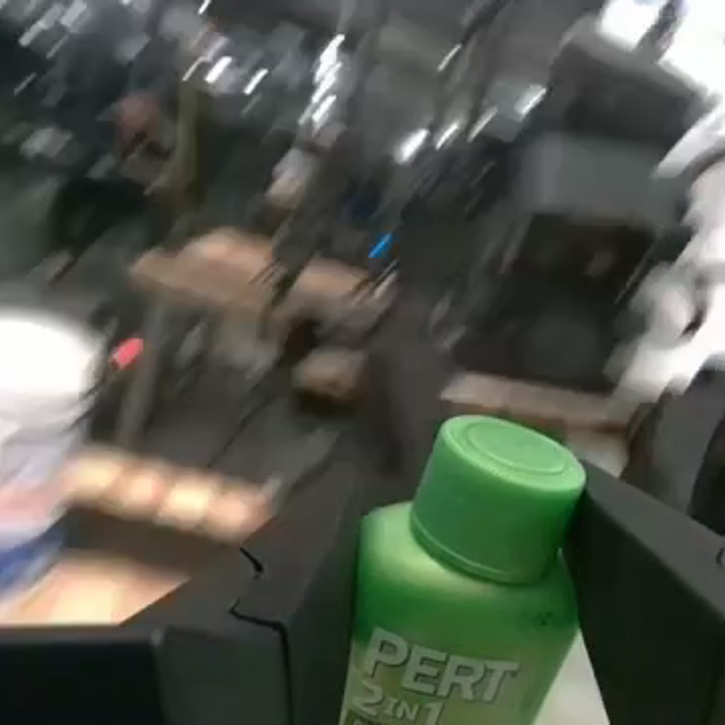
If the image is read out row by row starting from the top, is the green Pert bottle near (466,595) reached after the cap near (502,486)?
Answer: yes
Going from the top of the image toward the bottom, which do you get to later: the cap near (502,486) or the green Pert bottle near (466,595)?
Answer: the green Pert bottle
